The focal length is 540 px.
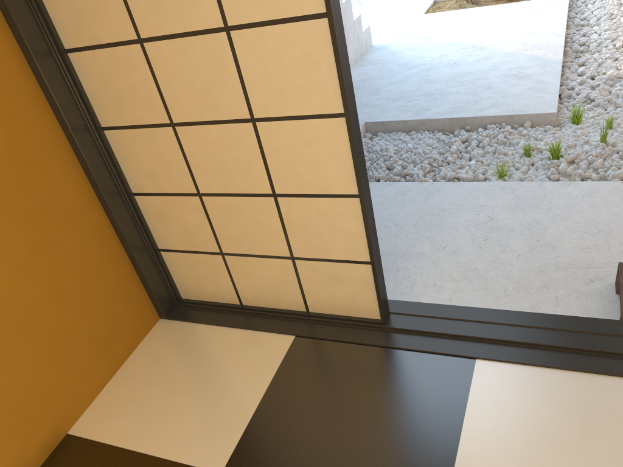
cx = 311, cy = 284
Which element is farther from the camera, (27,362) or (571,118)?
(571,118)

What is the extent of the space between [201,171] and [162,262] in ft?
1.76

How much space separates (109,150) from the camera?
1.89 meters

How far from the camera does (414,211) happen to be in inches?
109

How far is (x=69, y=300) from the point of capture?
1856 millimetres

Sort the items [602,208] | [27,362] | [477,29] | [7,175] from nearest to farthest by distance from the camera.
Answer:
[7,175], [27,362], [602,208], [477,29]

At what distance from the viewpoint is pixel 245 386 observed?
1.89 meters

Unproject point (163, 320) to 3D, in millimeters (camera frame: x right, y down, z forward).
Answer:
(-627, 155, 2281)

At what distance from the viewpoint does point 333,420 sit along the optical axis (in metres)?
1.69

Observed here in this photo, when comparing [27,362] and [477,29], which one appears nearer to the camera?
[27,362]

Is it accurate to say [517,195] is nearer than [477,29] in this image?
Yes

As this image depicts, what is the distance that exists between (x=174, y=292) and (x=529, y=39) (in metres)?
3.62

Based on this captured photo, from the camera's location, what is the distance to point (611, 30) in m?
4.30

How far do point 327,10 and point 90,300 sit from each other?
1.27 meters

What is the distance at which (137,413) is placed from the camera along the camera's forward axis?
190cm

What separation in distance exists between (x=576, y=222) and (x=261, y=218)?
1.48 meters

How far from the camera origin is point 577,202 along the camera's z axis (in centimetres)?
254

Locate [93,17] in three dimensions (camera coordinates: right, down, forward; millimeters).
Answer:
(-644, -786, 1585)

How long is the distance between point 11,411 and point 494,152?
2725 mm

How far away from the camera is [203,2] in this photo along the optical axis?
143 centimetres

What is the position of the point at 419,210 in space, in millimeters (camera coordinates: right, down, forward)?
(558, -380, 2773)

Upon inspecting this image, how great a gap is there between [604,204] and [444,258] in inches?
31.6

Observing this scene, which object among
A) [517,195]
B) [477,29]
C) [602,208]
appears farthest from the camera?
[477,29]
